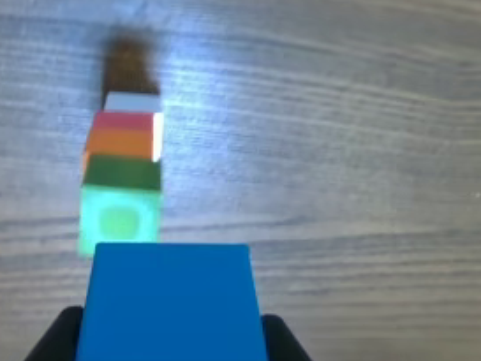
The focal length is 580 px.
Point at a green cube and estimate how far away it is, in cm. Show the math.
Pixel: (122, 198)
Edges: (81, 204), (158, 209)
Size in the image = sqrt((158 - 81)^2 + (209 - 204)^2) = 77 px
Physical size ≈ 2.6 cm
Depth = focal length * physical size / size in the image = 580 * 2.6 / 77 = 19.6 cm
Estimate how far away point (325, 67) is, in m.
0.27
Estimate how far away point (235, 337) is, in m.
0.08
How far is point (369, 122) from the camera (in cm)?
28.5
